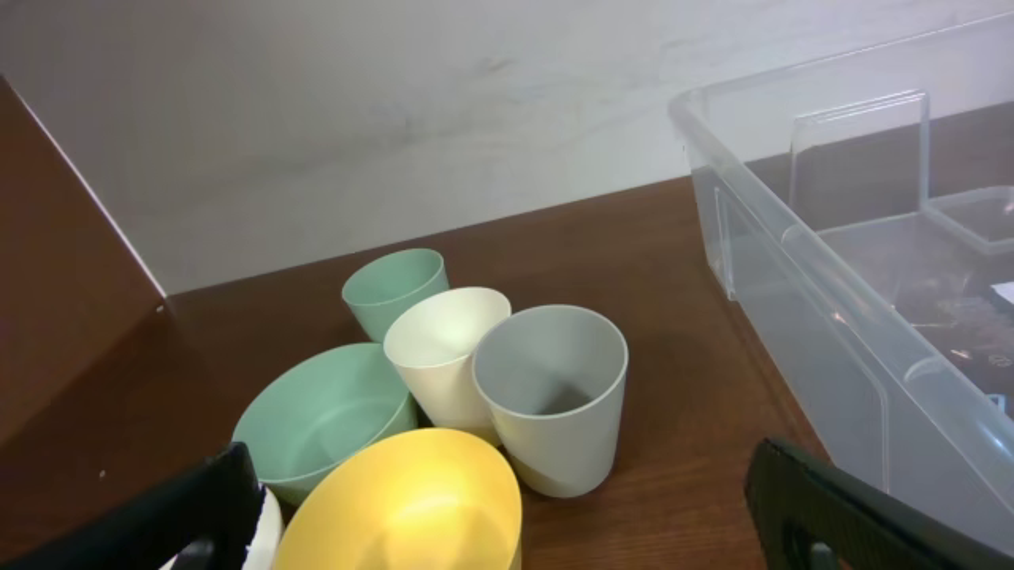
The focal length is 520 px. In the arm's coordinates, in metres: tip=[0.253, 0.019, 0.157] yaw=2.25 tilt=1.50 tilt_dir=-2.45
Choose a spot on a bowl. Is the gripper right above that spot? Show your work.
Bowl: at (414, 507)
Where the gripper would land: below the image
Error right in the image ≈ -0.094 m
Error up in the image ≈ 0.122 m
Image right, in the arm's axes = (cos(yaw), sin(yaw)) = (cos(2.25), sin(2.25)) = (-0.628, 0.778)
Image up, in the arm's axes = (-sin(yaw), cos(yaw)) = (-0.778, -0.628)
Move = error right × image right + error up × image up = -0.094 × (-0.628, 0.778) + 0.122 × (-0.778, -0.628) = (-0.036, -0.150) m
Goal = tip + move = (0.253, 0.019) + (-0.036, -0.150) = (0.217, -0.131) m
Length of the move = √((-0.036)² + (-0.150)²) = 0.154 m
Lined up (within 0.02 m)? 0.154 ≥ 0.02, so no
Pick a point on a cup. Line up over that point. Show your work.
Cup: at (550, 357)
Where the gripper would land: below the image
Error right in the image ≈ -0.002 m
Error up in the image ≈ 0.165 m
Image right, in the arm's axes = (cos(yaw), sin(yaw)) = (cos(2.25), sin(2.25)) = (-0.628, 0.778)
Image up, in the arm's axes = (-sin(yaw), cos(yaw)) = (-0.778, -0.628)
Move = error right × image right + error up × image up = -0.002 × (-0.628, 0.778) + 0.165 × (-0.778, -0.628) = (-0.127, -0.105) m
Goal = tip + move = (0.253, 0.019) + (-0.127, -0.105) = (0.126, -0.086) m
Length of the move = √((-0.127)² + (-0.105)²) = 0.165 m
Lined up before the move (within 0.02 m)? 0.165 ≥ 0.02, so no
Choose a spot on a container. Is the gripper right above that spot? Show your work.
Container: at (850, 148)
Where the gripper would land: below the image
Error right in the image ≈ 0.257 m
Error up in the image ≈ 0.342 m
Image right, in the arm's axes = (cos(yaw), sin(yaw)) = (cos(2.25), sin(2.25)) = (-0.628, 0.778)
Image up, in the arm's axes = (-sin(yaw), cos(yaw)) = (-0.778, -0.628)
Move = error right × image right + error up × image up = 0.257 × (-0.628, 0.778) + 0.342 × (-0.778, -0.628) = (-0.427, -0.015) m
Goal = tip + move = (0.253, 0.019) + (-0.427, -0.015) = (-0.174, 0.004) m
Length of the move = √((-0.427)² + (-0.015)²) = 0.427 m
Lined up (within 0.02 m)? 0.427 ≥ 0.02, so no
